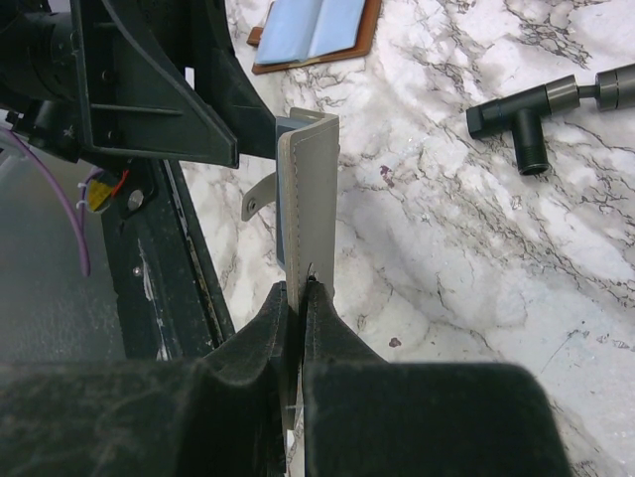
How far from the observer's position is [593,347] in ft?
0.805

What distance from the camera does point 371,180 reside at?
35.8 cm

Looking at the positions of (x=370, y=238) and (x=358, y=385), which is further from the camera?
(x=370, y=238)

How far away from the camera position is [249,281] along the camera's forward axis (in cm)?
39.7

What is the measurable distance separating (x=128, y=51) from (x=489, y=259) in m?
0.267

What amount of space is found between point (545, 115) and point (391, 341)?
0.204m

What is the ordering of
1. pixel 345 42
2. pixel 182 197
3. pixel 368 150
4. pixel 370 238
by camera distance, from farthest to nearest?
pixel 182 197, pixel 345 42, pixel 368 150, pixel 370 238

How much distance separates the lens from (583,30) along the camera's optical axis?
0.986 ft

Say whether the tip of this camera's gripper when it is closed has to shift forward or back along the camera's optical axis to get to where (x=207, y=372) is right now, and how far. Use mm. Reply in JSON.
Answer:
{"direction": "back", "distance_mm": 109}

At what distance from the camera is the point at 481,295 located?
0.939 ft

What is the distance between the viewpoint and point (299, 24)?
447mm

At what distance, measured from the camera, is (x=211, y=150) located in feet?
0.642

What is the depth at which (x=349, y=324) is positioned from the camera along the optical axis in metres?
0.331

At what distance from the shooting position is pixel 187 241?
46.7 centimetres

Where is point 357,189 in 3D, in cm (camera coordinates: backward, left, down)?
(-36.3, -3.4, -4.8)

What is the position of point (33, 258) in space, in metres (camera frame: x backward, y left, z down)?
(-0.632, 0.473, 0.029)

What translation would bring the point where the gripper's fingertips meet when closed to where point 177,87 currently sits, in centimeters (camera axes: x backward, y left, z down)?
(-4.3, 6.5, -9.5)

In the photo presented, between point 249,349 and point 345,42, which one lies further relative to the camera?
point 345,42

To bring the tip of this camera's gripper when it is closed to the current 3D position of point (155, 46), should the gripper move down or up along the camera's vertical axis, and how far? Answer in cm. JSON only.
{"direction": "up", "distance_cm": 11.7}

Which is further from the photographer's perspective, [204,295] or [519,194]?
[204,295]

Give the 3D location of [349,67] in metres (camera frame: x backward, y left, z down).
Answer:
(-0.407, -0.030, -0.183)

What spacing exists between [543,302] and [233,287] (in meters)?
0.282

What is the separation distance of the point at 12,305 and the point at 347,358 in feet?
2.459

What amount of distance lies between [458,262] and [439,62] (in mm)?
190

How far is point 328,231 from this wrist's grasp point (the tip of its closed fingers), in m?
0.036

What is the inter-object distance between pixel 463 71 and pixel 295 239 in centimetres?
30.4

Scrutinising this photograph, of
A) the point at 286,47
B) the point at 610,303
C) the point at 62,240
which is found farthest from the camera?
the point at 62,240
